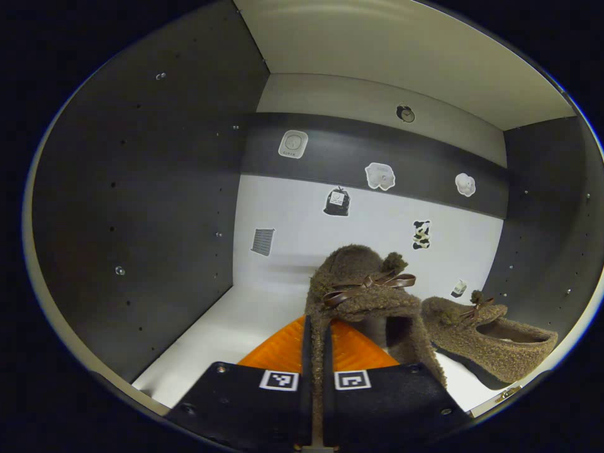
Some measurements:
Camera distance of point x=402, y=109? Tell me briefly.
Maybe 22.9 cm.

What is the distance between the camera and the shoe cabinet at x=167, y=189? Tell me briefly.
I'd estimate 13.3 cm.

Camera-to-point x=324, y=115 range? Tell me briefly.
It's about 24.3 cm away.

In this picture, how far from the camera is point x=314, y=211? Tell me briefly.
Around 27.2 cm.

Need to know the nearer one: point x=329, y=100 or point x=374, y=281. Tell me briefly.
The nearer one is point x=374, y=281.

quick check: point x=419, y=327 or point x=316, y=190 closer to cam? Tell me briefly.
Point x=419, y=327 is nearer.

